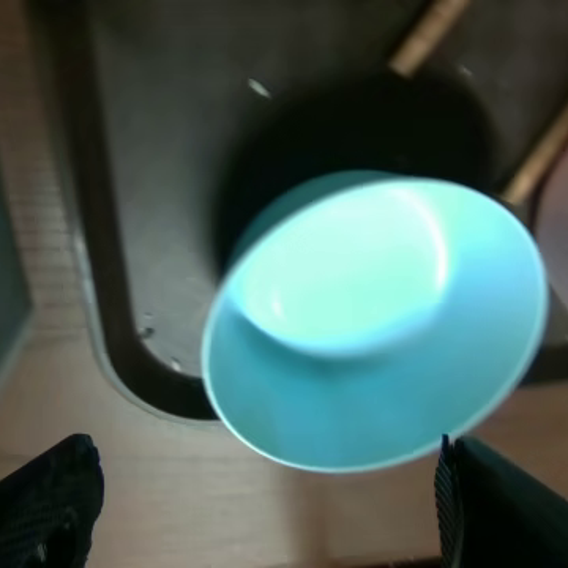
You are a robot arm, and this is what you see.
how far is the blue bowl at (376, 324) in front of gripper along the direction its pointing
No need to be exact. Spell it out. Five inches.
how far r the fingers from the dark brown tray at (147, 62)
No need to be exact. Spell it out. Five inches.
Is the blue bowl at (376, 324) on the gripper's right or left side? Right.
